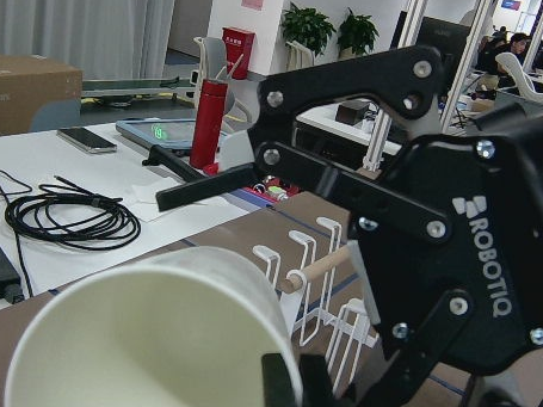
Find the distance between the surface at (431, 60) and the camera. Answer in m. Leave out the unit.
0.177
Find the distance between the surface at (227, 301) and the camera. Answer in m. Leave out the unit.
0.211
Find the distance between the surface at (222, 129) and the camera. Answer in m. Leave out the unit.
1.514
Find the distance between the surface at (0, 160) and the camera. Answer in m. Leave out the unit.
1.179
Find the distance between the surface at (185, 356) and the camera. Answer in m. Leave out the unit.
0.215
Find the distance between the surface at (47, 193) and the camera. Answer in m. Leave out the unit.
1.045
